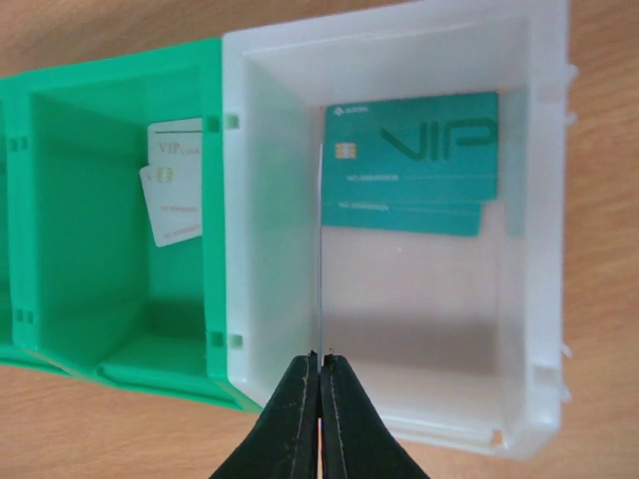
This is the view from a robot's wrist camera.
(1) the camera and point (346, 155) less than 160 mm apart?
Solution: No
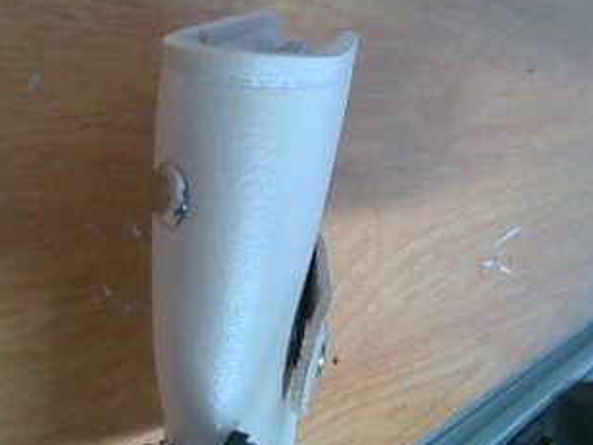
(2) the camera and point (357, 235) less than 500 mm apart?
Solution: Yes
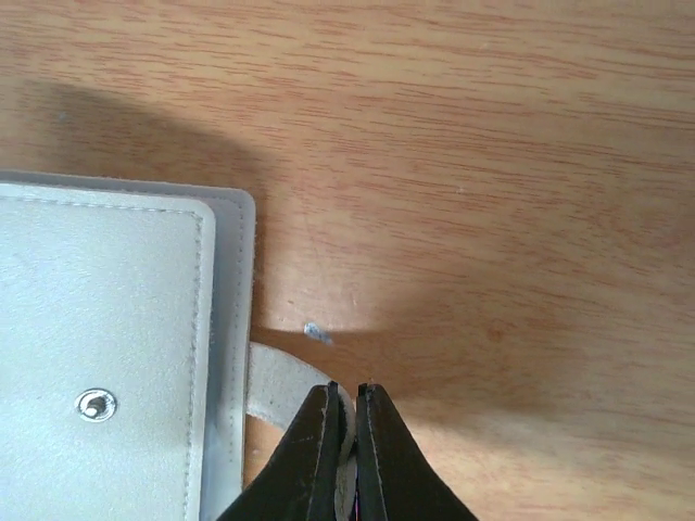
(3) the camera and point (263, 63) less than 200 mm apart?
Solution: Yes
